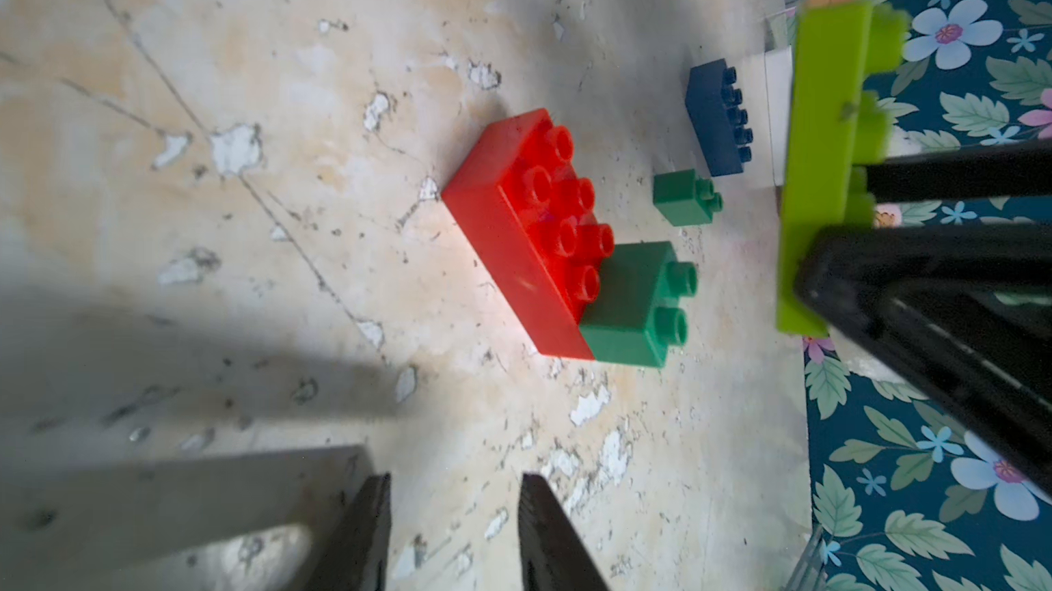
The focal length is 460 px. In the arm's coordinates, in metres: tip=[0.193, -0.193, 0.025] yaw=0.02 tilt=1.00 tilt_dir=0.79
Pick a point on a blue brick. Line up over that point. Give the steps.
Blue brick: pixel (711, 119)
Going straight down, the gripper lands at: (459, 497)
Gap right in the picture ≈ 0.225 m
Gap up in the picture ≈ 0.145 m
Picture right, in the arm's axes = (cos(yaw), sin(yaw)) = (cos(0.02), sin(0.02)) = (1.000, 0.020)
Picture up, in the arm's axes = (-sin(yaw), cos(yaw)) = (-0.020, 1.000)
Move = gap right × picture right + gap up × picture up = 0.225 × (1.000, 0.020) + 0.145 × (-0.020, 1.000) = (0.222, 0.149) m
Goal = tip + move = (0.193, -0.193) + (0.222, 0.149) = (0.415, -0.044) m
Length of the move = √(0.222² + 0.149²) = 0.267 m
Lined up before moving (within 0.02 m)? 0.267 ≥ 0.02, so no
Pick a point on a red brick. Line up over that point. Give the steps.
Red brick: pixel (520, 230)
Going straight down, the gripper lands at: (459, 497)
Gap right in the picture ≈ 0.016 m
Gap up in the picture ≈ 0.054 m
Picture right, in the arm's axes = (cos(yaw), sin(yaw)) = (cos(0.02), sin(0.02)) = (1.000, 0.020)
Picture up, in the arm's axes = (-sin(yaw), cos(yaw)) = (-0.020, 1.000)
Move = gap right × picture right + gap up × picture up = 0.016 × (1.000, 0.020) + 0.054 × (-0.020, 1.000) = (0.015, 0.054) m
Goal = tip + move = (0.193, -0.193) + (0.015, 0.054) = (0.208, -0.139) m
Length of the move = √(0.015² + 0.054²) = 0.056 m
Lined up before moving (within 0.02 m)? 0.056 ≥ 0.02, so no
